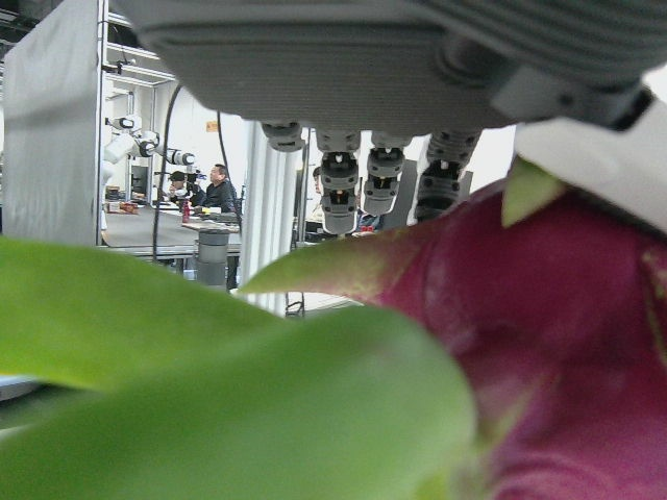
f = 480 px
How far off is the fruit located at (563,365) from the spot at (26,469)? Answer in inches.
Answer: 3.7 in
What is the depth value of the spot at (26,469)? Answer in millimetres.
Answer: About 76 mm from the camera.
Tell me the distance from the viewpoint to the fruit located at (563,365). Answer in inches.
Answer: The depth is 3.6 in.
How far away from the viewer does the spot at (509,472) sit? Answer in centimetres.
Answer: Its depth is about 9.0 cm.
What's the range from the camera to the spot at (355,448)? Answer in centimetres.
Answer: Close to 7.6 cm.
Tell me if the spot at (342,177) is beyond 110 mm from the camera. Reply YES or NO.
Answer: YES
